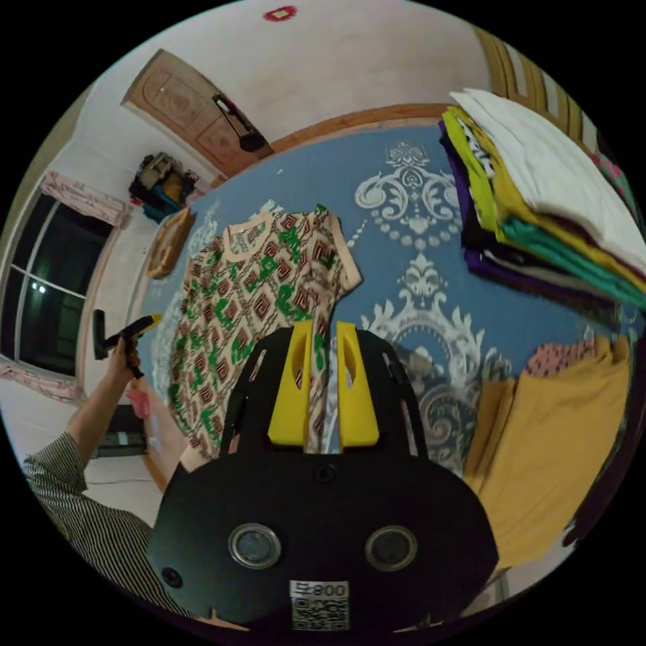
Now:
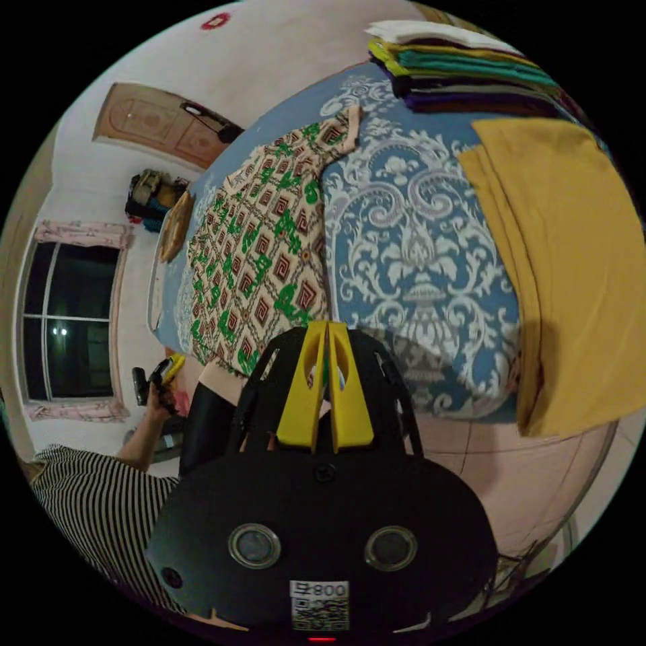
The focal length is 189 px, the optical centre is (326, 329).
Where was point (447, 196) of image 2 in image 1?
[450, 425]
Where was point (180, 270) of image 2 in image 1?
[164, 300]
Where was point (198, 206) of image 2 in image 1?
[194, 235]
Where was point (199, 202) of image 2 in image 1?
[196, 232]
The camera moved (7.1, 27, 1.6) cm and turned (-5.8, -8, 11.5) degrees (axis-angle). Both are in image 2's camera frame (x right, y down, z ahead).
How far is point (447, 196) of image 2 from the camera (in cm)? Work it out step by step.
Match in image 1: (450, 425)
Lens distortion: too large to triangulate
Depth: about 19.7 cm
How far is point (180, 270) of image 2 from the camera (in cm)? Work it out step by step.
Match in image 1: (164, 300)
Lens distortion: too large to triangulate
Depth: about 86.1 cm
